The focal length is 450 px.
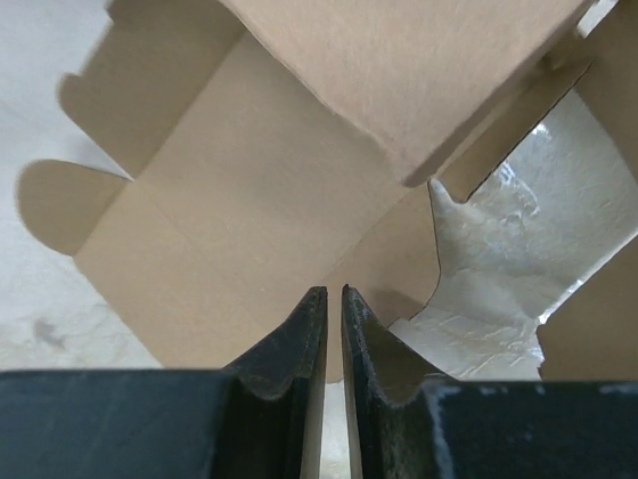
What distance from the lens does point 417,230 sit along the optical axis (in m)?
0.181

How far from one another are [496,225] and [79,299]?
0.215 m

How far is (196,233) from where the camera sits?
0.707 ft

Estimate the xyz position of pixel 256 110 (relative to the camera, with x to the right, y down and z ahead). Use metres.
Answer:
(-0.027, -0.056, 0.196)

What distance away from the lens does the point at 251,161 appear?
20.0 cm

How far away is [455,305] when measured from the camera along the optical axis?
0.182 metres

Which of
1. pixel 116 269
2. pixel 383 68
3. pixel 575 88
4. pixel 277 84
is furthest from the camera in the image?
pixel 116 269

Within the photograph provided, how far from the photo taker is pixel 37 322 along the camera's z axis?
258 millimetres

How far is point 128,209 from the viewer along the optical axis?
226 millimetres

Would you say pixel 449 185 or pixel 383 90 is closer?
pixel 383 90

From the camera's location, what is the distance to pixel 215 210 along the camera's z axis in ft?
0.690

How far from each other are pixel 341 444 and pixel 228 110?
0.162m

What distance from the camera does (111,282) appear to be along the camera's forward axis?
0.776 feet

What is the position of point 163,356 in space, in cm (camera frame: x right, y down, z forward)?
(-8.0, 6.0, 23.3)

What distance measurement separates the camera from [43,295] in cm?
25.3

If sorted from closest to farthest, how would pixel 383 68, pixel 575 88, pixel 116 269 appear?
pixel 383 68
pixel 575 88
pixel 116 269

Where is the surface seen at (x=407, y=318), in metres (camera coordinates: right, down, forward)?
(0.038, 0.034, 0.190)

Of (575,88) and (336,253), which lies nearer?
(575,88)

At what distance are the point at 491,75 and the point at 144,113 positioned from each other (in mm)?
167

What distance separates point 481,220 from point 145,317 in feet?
0.561

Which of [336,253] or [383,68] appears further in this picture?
[336,253]

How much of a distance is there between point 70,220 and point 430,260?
0.582 feet

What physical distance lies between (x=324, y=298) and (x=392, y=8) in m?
0.084
